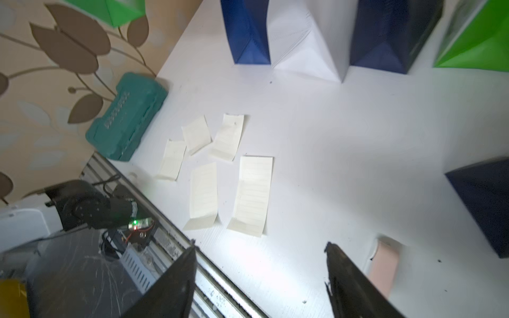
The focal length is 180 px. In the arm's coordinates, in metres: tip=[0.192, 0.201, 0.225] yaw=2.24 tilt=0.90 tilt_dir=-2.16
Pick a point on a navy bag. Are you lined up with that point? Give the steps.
Navy bag: pixel (244, 13)
Where the gripper would land if it went straight down: (309, 241)
Error right in the picture ≈ -0.076 m
Error up in the picture ≈ 0.385 m
Picture right, in the arm's axes = (cos(yaw), sin(yaw)) = (cos(2.24), sin(2.24)) = (-0.620, 0.784)
Picture up, in the arm's axes = (-sin(yaw), cos(yaw)) = (-0.784, -0.620)
Move = error right · picture right + error up · picture up = -0.076 · (-0.620, 0.784) + 0.385 · (-0.784, -0.620) = (-0.255, -0.298) m
New position = tip + move = (0.192, 0.201) + (-0.255, -0.298) = (-0.063, -0.097) m
Length of the move = √((-0.255)² + (-0.298)²) = 0.392 m
Lined up (within 0.02 m)? 0.392 ≥ 0.02, so no
